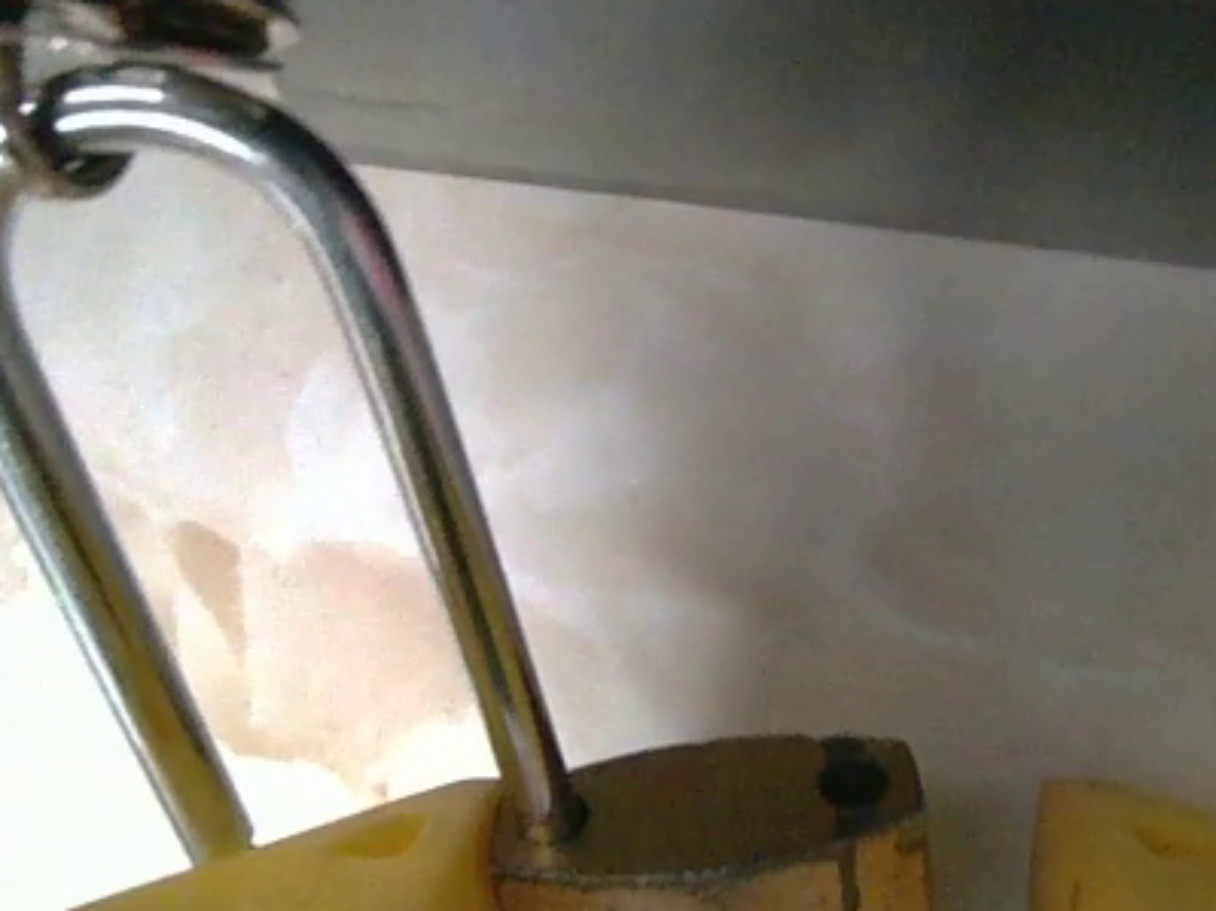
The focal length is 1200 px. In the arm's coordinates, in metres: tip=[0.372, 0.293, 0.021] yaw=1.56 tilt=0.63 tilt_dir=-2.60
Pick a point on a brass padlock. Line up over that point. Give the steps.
Brass padlock: pixel (714, 906)
Where the gripper would land: (779, 840)
Error right in the image ~ 0.001 m
Error up in the image ~ 0.000 m
Image right, in the arm's axes = (cos(yaw), sin(yaw)) = (cos(1.56), sin(1.56)) = (0.011, 1.000)
Image up, in the arm's axes = (-sin(yaw), cos(yaw)) = (-1.000, 0.011)
Move = error right * image right + error up * image up = 0.001 * (0.011, 1.000) + 0.000 * (-1.000, 0.011) = (0.000, 0.001) m
New position = tip + move = (0.372, 0.293) + (0.000, 0.001) = (0.372, 0.294) m
Length of the move = sqrt(0.000**2 + 0.001**2) = 0.001 m
Lined up before moving (within 0.02 m)? 0.001 < 0.02, so yes
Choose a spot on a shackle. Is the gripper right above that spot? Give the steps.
Shackle: pixel (62, 138)
Where the gripper would land: (779, 840)
Error right in the image ~ -0.017 m
Error up in the image ~ 0.044 m
Image right, in the arm's axes = (cos(yaw), sin(yaw)) = (cos(1.56), sin(1.56)) = (0.011, 1.000)
Image up, in the arm's axes = (-sin(yaw), cos(yaw)) = (-1.000, 0.011)
Move = error right * image right + error up * image up = -0.017 * (0.011, 1.000) + 0.044 * (-1.000, 0.011) = (-0.044, -0.017) m
New position = tip + move = (0.372, 0.293) + (-0.044, -0.017) = (0.328, 0.276) m
Length of the move = sqrt((-0.044)**2 + (-0.017)**2) = 0.047 m
Lined up (within 0.02 m)? 0.047 >= 0.02, so no
